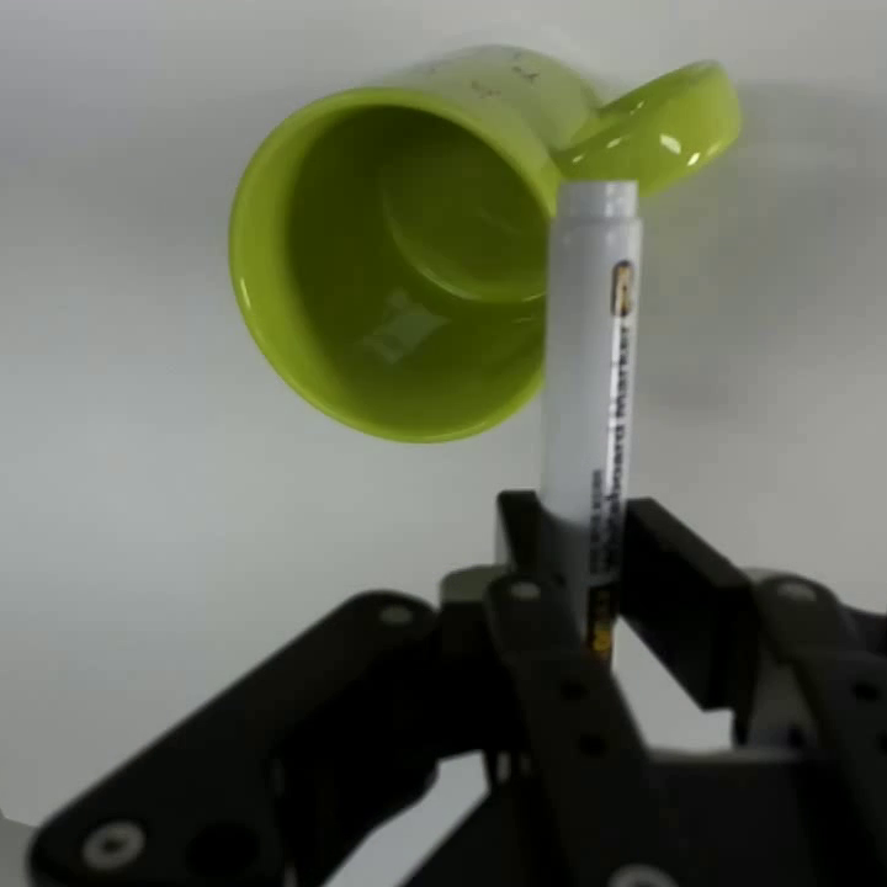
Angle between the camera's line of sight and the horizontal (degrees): 55 degrees
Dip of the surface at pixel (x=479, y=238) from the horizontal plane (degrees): 3 degrees
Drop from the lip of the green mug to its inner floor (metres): 0.090 m
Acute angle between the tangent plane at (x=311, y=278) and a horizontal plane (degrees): 89 degrees
